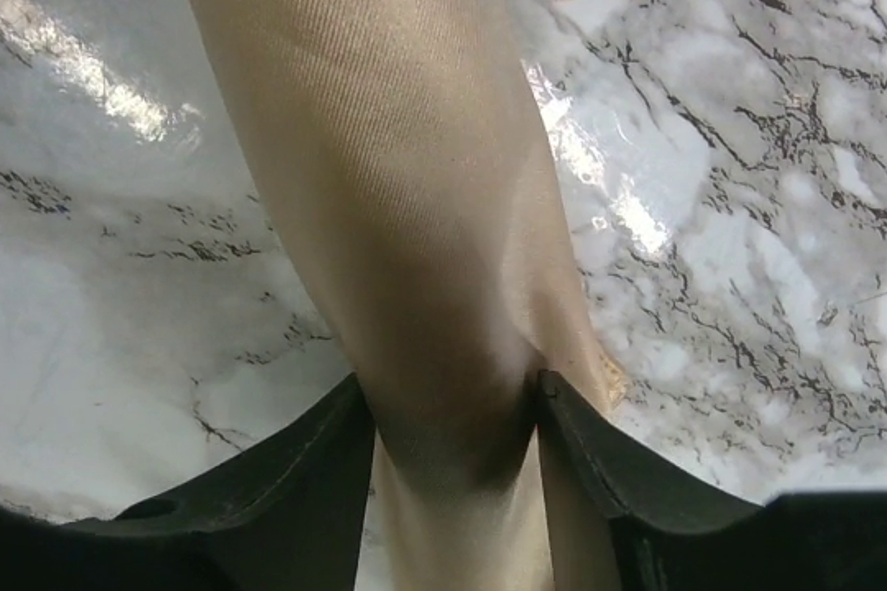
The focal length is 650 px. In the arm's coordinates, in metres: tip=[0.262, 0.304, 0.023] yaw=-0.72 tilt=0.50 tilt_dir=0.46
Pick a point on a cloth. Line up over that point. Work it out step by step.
Cloth: pixel (365, 59)
Spot straight below the gripper: (454, 387)
Offset right in the picture ≈ -0.015 m
Offset up in the picture ≈ 0.072 m
Picture right, in the arm's axes = (cos(yaw), sin(yaw)) = (cos(-0.72), sin(-0.72)) = (0.752, -0.659)
Picture up, in the arm's axes = (-sin(yaw), cos(yaw)) = (0.659, 0.752)
Move = offset right * picture right + offset up * picture up = -0.015 * (0.752, -0.659) + 0.072 * (0.659, 0.752) = (0.036, 0.064) m
Target = tip + move = (0.262, 0.304) + (0.036, 0.064) = (0.298, 0.368) m
Length of the move = sqrt(0.036^2 + 0.064^2) = 0.073 m
Already lined up (within 0.02 m)? 0.073 >= 0.02, so no
